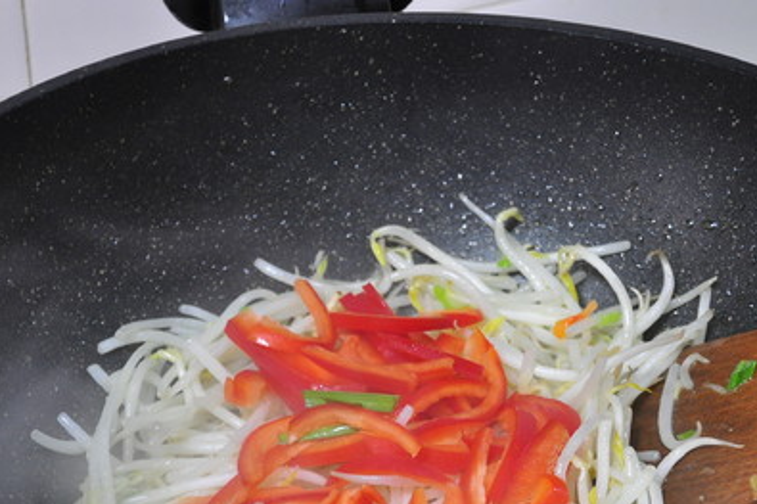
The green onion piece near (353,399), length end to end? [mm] Estimated 27 mm.
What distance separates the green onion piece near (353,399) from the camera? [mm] About 569 mm.
